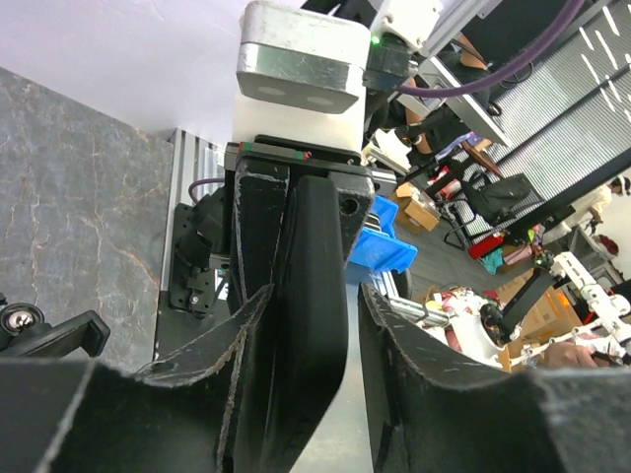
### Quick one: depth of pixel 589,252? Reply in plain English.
The distance between the lens and pixel 589,252 is 393.6 cm.

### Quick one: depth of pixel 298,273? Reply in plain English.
The distance between the lens and pixel 298,273 is 10.5 cm.

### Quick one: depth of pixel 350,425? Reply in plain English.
The distance between the lens and pixel 350,425 is 63.3 cm.

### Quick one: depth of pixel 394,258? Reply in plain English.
The distance between the lens and pixel 394,258 is 93.5 cm.

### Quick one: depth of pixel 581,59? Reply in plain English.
The distance between the lens and pixel 581,59 is 394.6 cm.

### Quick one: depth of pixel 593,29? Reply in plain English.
The distance between the lens and pixel 593,29 is 390.6 cm.

